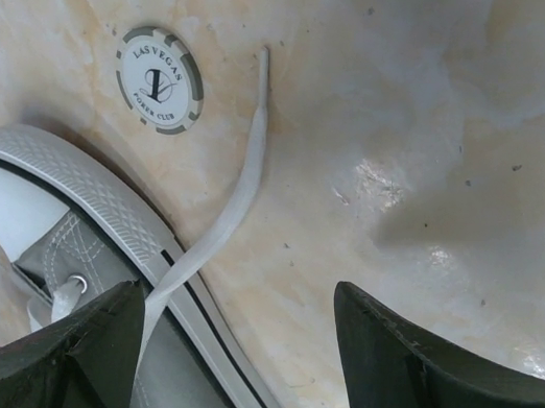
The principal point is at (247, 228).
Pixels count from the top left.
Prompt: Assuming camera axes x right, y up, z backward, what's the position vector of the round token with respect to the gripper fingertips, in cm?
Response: (-2.8, 7.5, -1.6)

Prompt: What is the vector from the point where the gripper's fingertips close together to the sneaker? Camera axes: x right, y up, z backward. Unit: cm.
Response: (-6.7, 1.5, -4.8)

